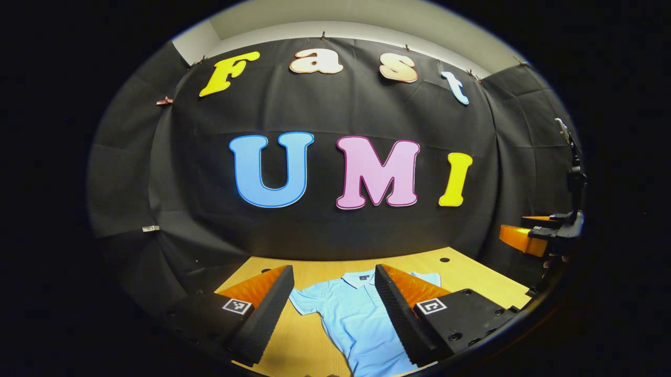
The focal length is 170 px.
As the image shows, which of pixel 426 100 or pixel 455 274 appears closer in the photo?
pixel 455 274

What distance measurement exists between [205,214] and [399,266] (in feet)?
3.023

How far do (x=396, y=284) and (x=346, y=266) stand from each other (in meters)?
0.656

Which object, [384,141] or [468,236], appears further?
[468,236]

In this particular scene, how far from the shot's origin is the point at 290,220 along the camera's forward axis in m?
0.645

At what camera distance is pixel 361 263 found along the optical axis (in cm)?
70.0

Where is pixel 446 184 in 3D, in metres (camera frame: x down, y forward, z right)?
(-0.040, 0.682, 0.543)

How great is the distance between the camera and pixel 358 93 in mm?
579

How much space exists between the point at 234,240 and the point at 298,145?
566 millimetres

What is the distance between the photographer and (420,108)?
0.610m

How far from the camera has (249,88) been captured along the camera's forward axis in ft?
1.688

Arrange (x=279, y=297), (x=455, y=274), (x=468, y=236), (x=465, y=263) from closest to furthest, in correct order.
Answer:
(x=279, y=297)
(x=455, y=274)
(x=465, y=263)
(x=468, y=236)

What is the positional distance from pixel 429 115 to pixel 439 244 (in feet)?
2.483

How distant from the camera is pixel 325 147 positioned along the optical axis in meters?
0.605

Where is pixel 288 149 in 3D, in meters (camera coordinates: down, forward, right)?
(-0.177, 0.584, -0.170)

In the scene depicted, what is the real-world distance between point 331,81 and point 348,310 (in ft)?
3.104

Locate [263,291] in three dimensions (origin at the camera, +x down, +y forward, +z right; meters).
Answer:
(0.080, 0.091, -0.050)

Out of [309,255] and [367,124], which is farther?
[309,255]

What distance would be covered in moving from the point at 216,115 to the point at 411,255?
1.184 m

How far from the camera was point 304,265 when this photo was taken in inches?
27.15

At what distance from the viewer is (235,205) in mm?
600

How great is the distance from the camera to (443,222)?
0.715m

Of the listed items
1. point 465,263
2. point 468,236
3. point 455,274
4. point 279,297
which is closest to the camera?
point 279,297
